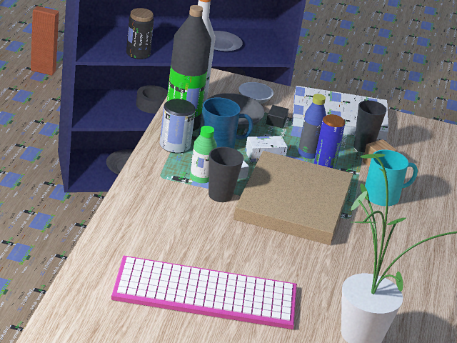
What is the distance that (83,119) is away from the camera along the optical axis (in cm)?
387.5

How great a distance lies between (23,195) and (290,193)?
161.4 centimetres

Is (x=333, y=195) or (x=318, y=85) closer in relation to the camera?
(x=333, y=195)

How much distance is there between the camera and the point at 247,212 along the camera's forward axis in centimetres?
246.8

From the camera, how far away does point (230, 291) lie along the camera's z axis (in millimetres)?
2259

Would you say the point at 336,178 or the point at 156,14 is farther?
the point at 156,14

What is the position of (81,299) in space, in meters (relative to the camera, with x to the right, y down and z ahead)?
(-0.285, 0.248, 2.204)

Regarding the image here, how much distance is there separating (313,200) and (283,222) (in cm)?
11.3

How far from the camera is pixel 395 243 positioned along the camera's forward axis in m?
2.493

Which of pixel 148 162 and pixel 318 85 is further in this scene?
pixel 318 85

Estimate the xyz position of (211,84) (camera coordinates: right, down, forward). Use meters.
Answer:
(-0.044, -0.227, 2.977)

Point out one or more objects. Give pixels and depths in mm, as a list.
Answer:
- can (329, 141): 2641 mm
- bottle (202, 154): 2548 mm

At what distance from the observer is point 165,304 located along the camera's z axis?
7.238 ft

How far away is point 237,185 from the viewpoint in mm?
2601

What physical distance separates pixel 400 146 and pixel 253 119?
374 millimetres

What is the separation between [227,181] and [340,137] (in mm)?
315

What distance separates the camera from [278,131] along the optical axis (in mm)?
2824

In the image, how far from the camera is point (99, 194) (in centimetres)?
398.1
